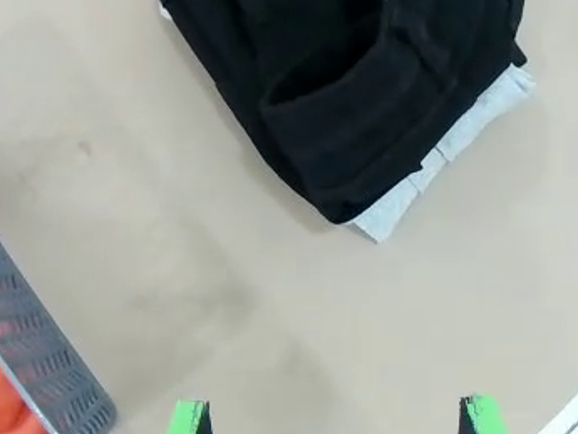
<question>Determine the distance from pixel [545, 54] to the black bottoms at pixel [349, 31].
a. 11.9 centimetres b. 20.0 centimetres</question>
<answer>b</answer>
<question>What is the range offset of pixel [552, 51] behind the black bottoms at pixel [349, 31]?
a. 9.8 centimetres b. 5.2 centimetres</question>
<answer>a</answer>
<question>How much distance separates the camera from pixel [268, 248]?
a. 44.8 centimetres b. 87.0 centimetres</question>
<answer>a</answer>
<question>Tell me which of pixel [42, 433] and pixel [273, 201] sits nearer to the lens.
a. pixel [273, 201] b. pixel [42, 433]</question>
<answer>b</answer>
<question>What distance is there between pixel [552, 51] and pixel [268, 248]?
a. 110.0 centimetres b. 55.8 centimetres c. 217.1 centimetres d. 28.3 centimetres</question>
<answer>d</answer>
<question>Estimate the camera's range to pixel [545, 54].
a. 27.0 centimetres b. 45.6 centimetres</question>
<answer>b</answer>
